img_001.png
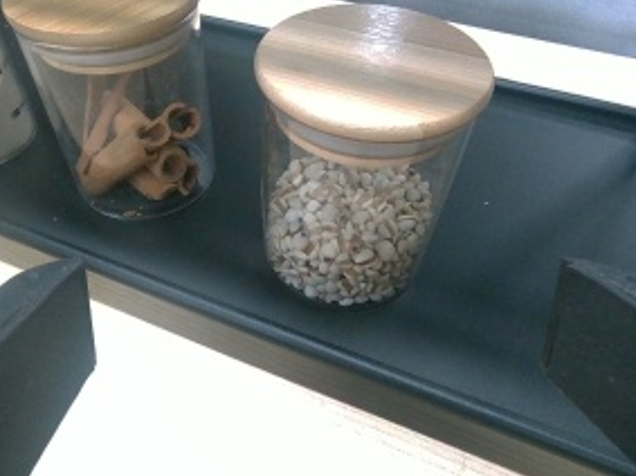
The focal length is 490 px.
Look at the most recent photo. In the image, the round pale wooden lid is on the left.
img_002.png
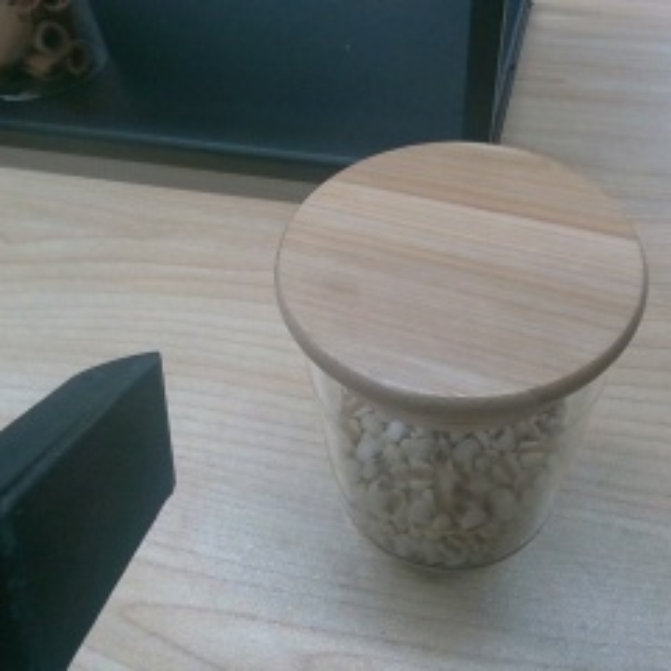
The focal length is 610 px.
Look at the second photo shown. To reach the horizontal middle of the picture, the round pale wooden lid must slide left.
